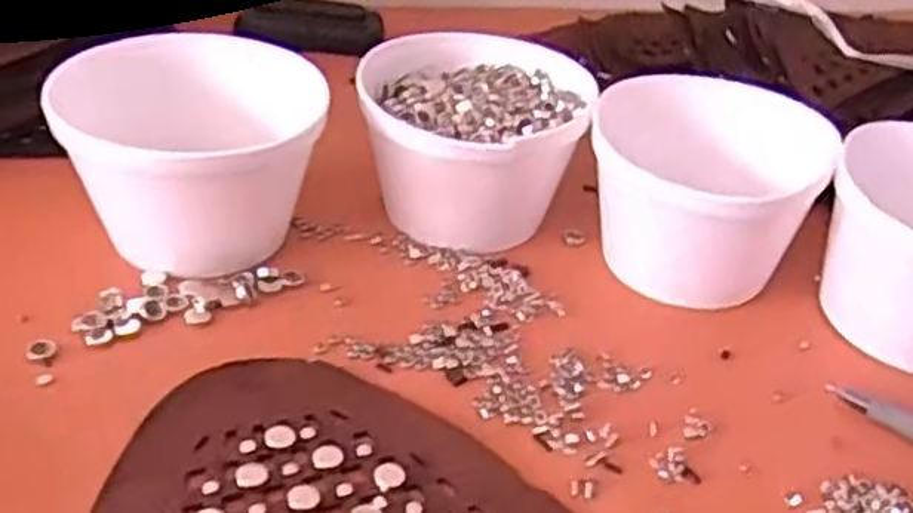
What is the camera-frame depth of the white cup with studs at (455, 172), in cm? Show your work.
Edges: (355, 90), (598, 90)
Real size across the line of sight ≈ 13.4 cm
Apparent size = 598 - 355 = 243 px
Focal length ≈ 960 px
Distance = focal length · real size / apparent size = 960 · 13.4 / 243 = 52.9 cm
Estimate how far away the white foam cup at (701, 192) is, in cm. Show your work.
Edges: (591, 146), (841, 146)
Real size across the line of sight ≈ 12.9 cm
Apparent size = 841 - 591 = 250 px
Distance = focal length · real size / apparent size = 960 · 12.9 / 250 = 49.5 cm
